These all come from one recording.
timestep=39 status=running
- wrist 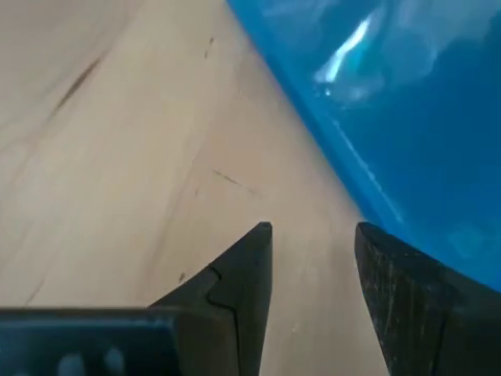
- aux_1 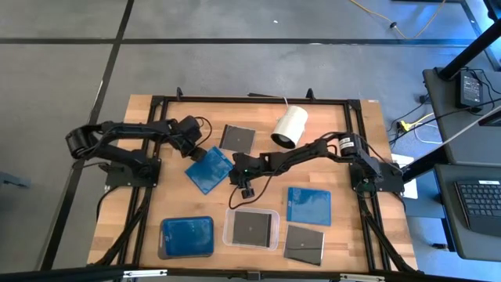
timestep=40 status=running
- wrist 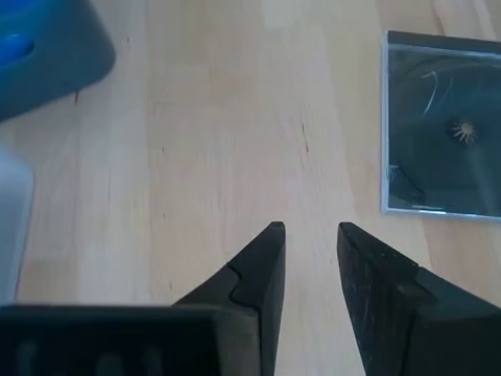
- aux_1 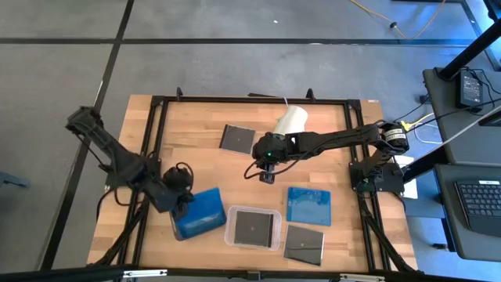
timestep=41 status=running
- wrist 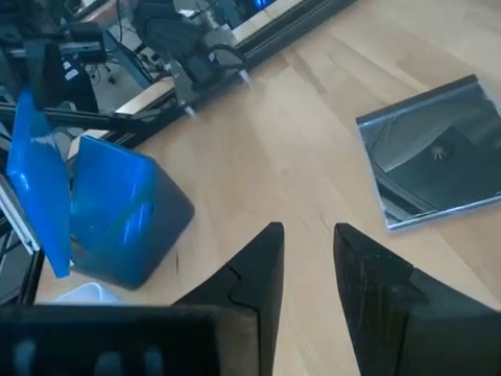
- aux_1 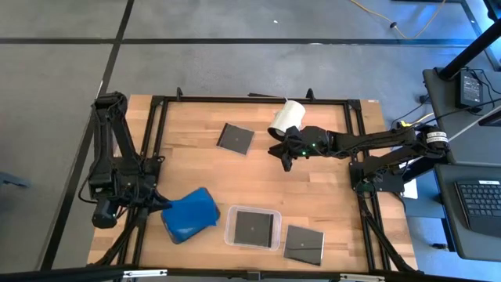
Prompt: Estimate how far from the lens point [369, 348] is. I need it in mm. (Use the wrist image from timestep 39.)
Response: 103

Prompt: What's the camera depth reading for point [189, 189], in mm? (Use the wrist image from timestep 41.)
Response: 444

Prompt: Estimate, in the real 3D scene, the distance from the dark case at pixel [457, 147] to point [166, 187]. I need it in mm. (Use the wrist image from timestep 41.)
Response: 290

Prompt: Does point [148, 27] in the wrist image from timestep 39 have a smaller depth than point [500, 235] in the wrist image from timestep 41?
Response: Yes.

